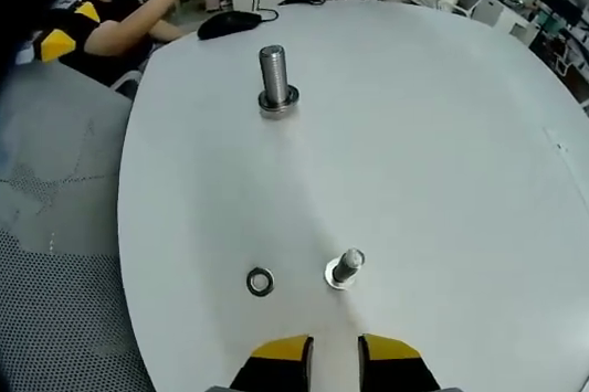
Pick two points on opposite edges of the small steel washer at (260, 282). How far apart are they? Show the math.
True span ≈ 2.0 cm
Edges: (260, 267), (260, 296)
Span in the image = 296 − 267 = 29 px
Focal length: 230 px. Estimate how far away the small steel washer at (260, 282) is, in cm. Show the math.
Depth = focal length × true span / span in the image = 230 × 2.0 / 29 = 15.9 cm
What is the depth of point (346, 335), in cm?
14.2
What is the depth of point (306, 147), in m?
0.182
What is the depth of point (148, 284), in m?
0.145
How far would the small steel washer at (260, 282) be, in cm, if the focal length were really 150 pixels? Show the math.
Depth = focal length × true span / span in the image = 150 × 2.0 / 29 = 10.3 cm
